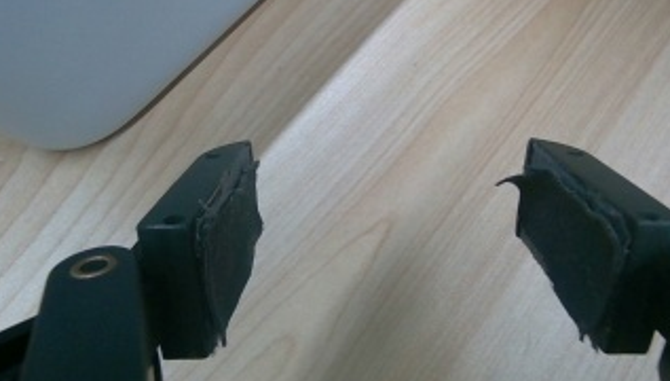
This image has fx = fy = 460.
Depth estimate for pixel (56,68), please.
134 mm.

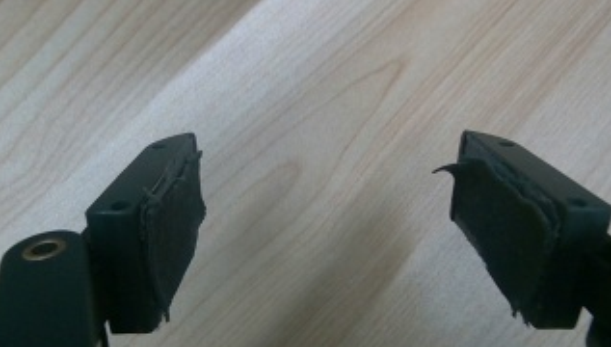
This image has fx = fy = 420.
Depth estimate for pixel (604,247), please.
70 mm.

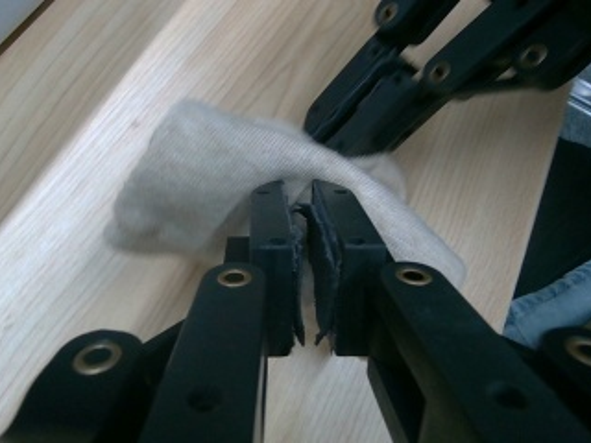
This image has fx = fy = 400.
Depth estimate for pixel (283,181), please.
103 mm.

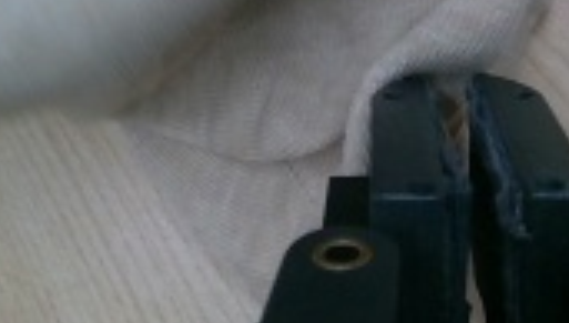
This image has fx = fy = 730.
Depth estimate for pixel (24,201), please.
135 mm.

